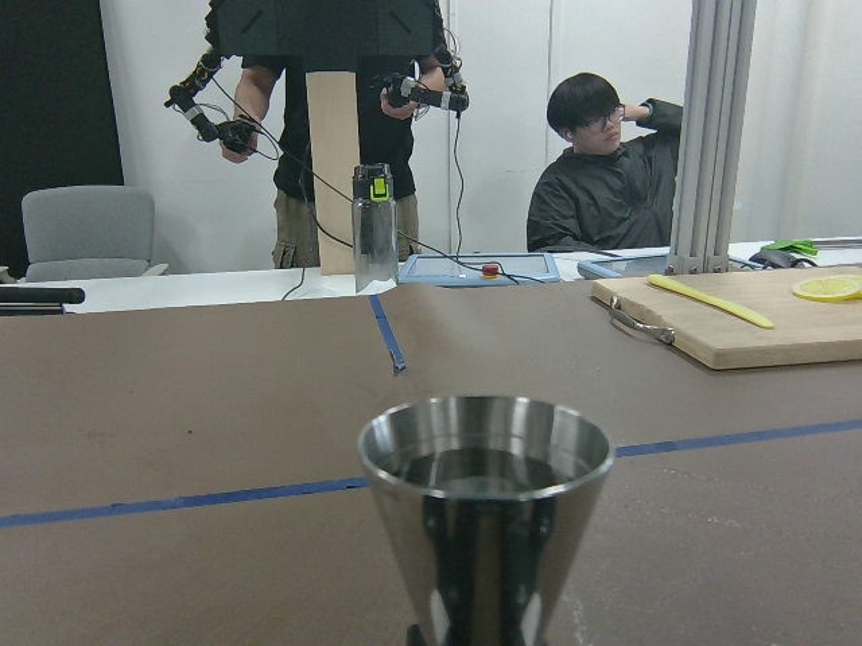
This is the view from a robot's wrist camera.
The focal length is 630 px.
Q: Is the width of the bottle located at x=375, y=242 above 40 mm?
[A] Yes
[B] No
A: A
